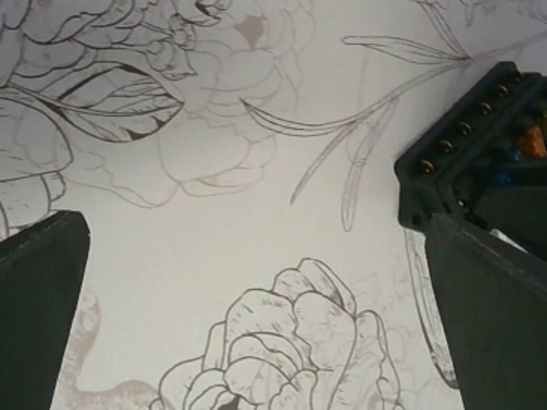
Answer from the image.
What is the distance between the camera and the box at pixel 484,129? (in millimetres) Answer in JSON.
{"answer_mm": 272}
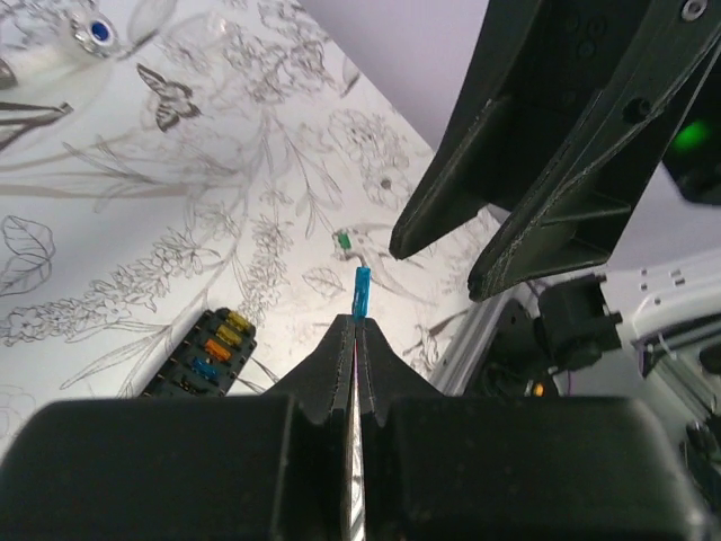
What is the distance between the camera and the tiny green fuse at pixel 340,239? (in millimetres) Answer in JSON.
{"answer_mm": 507}
